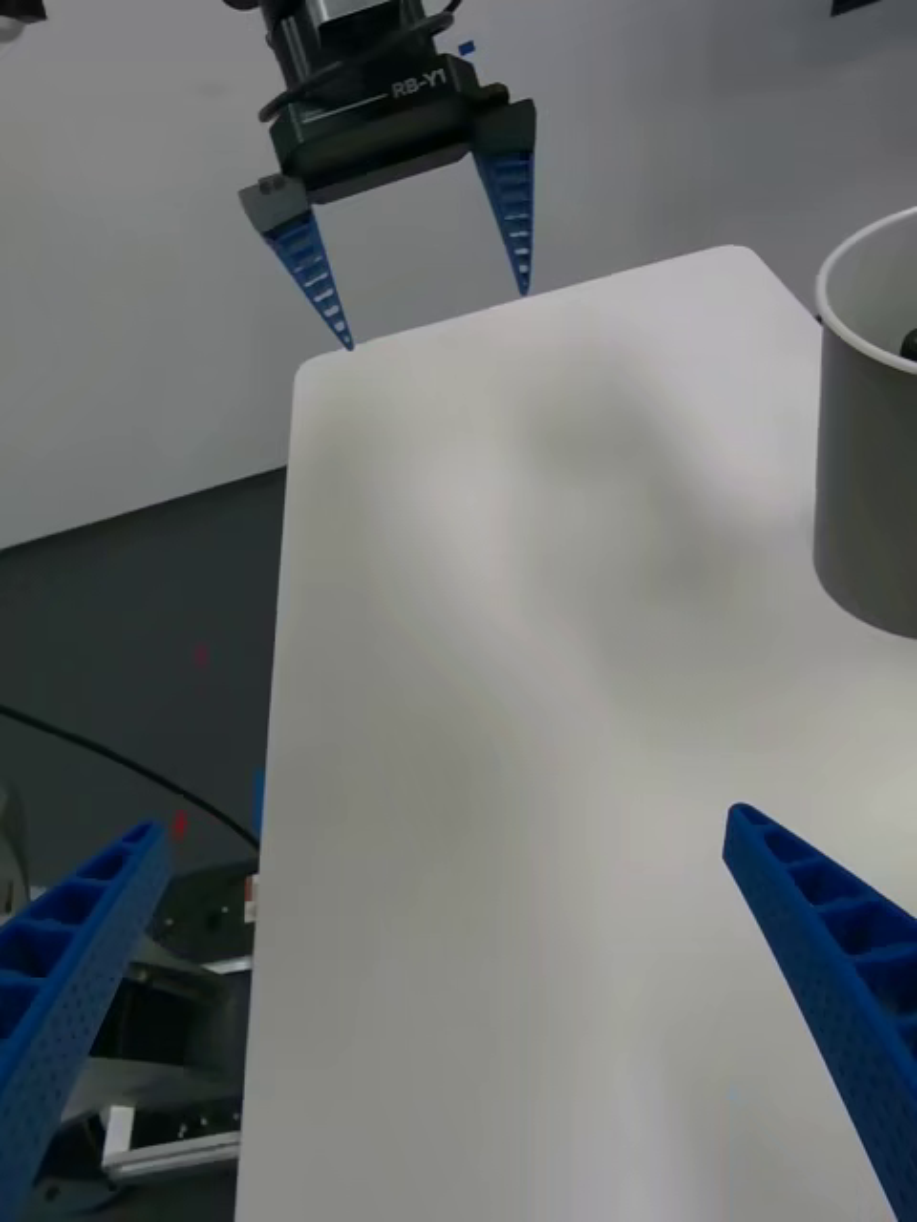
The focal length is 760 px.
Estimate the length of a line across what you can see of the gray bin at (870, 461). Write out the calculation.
Physical span: about 26.7 cm
Opposite edges: (865, 228), (865, 621)
Span in the image = 621 - 228 = 393 px
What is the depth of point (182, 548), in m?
2.02
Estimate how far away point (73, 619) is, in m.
1.94
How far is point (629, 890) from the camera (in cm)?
46.9
